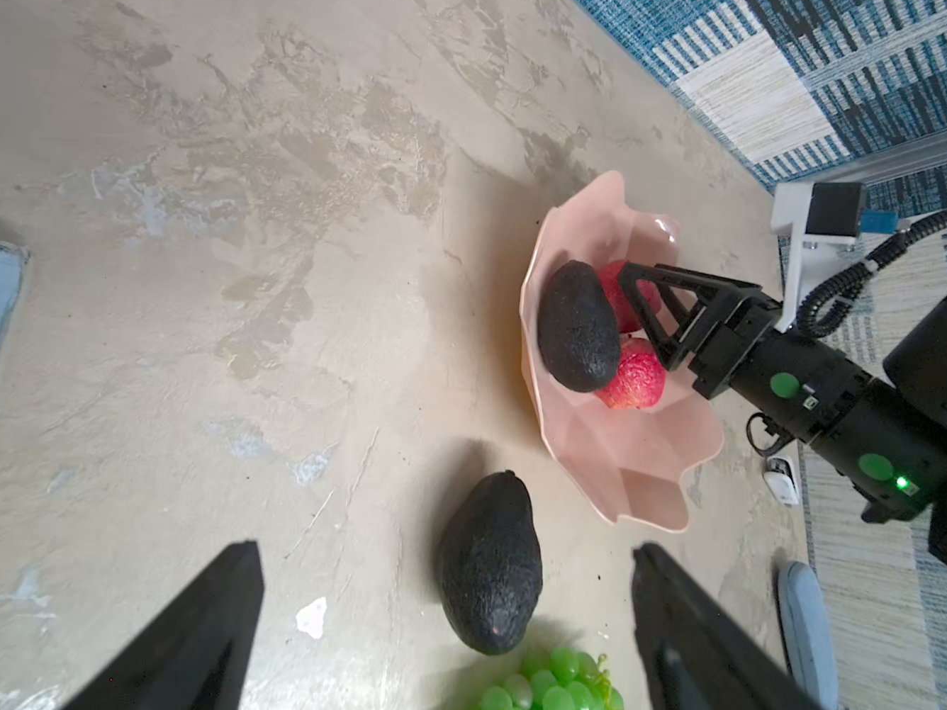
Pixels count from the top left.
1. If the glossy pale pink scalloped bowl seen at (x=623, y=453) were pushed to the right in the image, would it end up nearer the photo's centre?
no
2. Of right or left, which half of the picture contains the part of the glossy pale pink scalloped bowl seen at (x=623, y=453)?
right
